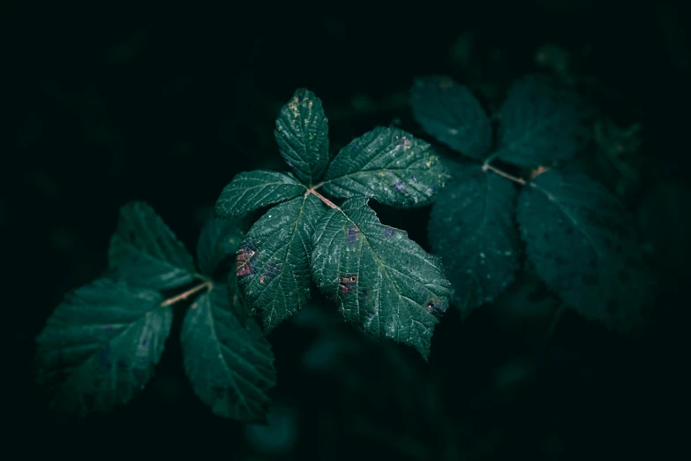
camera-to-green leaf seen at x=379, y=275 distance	0.17 m
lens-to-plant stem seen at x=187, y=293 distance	0.23 m
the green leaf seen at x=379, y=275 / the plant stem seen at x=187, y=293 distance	0.10 m
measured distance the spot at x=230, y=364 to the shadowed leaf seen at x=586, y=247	0.17 m
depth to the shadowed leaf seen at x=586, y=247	0.21 m
